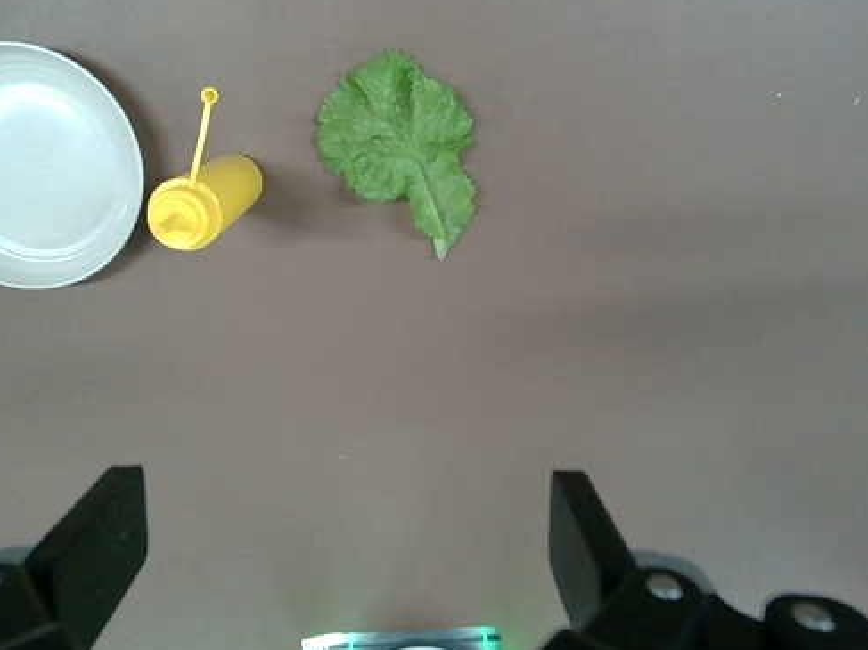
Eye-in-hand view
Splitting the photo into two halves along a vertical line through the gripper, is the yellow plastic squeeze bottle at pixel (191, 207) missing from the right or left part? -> Right.
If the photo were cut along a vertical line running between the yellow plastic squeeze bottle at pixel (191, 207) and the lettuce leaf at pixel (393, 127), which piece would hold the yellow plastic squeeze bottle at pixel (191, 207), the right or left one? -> Left.
